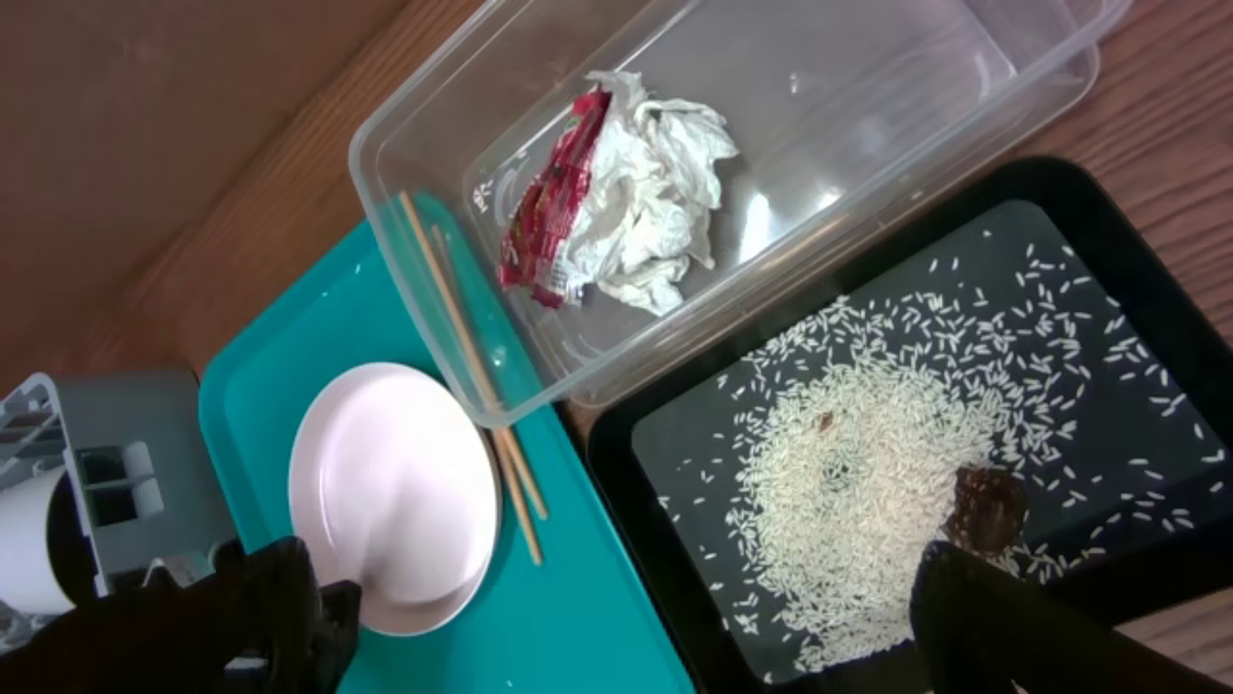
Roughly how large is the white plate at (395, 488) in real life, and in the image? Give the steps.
True size ≈ 18.6 cm
Edge pixels: (394, 365), (394, 633)
Size in the image = 633 - 365 = 268 px
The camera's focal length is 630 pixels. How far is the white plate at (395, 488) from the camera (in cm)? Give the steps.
Distance from the camera = focal length × true size / size in the image = 630 × 18.6 / 268 = 43.7 cm
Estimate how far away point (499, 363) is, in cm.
39.0
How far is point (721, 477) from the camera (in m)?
0.355
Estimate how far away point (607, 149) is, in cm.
34.3
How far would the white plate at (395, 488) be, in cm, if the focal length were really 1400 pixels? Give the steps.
Distance from the camera = focal length × true size / size in the image = 1400 × 18.6 / 268 = 97.2 cm
